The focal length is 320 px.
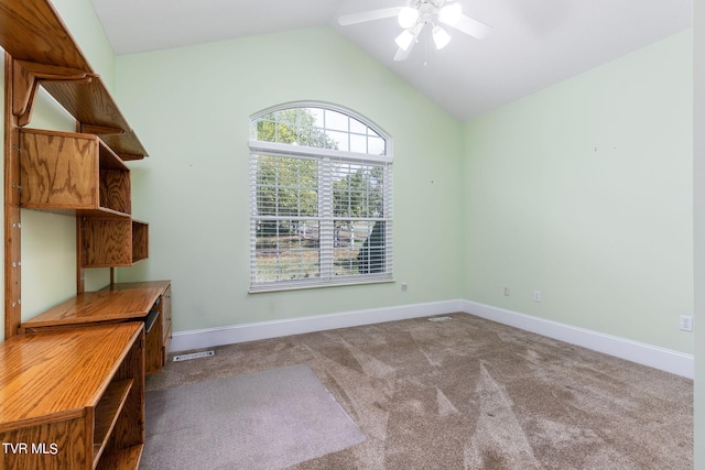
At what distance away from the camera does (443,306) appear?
461cm

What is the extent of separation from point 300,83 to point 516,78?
2.44m

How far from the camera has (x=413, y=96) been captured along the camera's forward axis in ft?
14.6

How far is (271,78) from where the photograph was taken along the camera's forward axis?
11.9ft

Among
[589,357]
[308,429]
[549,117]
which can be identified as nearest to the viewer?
[308,429]

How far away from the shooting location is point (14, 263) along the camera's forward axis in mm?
1546

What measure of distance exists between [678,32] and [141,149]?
4.51m

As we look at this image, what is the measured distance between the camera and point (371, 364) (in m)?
2.89

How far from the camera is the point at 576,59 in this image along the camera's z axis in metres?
3.15

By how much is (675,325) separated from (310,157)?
378 cm

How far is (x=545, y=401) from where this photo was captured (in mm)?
2234

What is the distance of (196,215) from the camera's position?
10.9 feet

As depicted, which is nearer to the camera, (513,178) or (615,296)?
(615,296)

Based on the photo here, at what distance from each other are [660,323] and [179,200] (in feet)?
14.9

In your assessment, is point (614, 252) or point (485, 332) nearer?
point (614, 252)

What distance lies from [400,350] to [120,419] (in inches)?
89.8

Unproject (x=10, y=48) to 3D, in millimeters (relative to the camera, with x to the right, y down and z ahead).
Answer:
(-1510, -822, 1429)

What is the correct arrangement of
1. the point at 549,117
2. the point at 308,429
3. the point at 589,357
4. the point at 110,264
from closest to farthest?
the point at 308,429 < the point at 110,264 < the point at 589,357 < the point at 549,117

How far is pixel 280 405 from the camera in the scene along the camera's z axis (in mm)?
2219

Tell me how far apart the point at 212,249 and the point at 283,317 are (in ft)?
3.58

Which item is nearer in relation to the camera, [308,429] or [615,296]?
[308,429]

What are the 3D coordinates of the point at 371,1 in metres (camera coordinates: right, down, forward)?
(0.20, -2.37, 3.29)

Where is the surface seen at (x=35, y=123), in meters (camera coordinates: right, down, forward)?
(-1.72, -0.60, 1.75)
